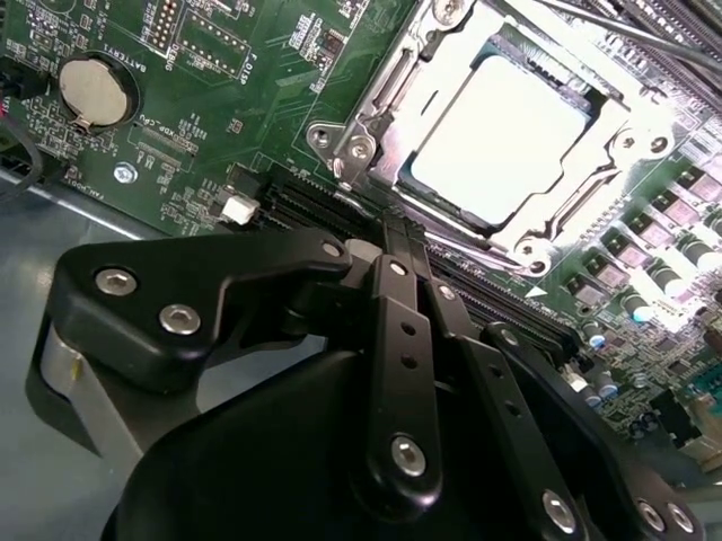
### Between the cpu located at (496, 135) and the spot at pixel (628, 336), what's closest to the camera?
cpu located at (496, 135)

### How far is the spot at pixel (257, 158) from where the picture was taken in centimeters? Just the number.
15.1

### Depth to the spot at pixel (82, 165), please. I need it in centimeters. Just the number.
15.4

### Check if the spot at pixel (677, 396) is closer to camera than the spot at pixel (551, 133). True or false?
False

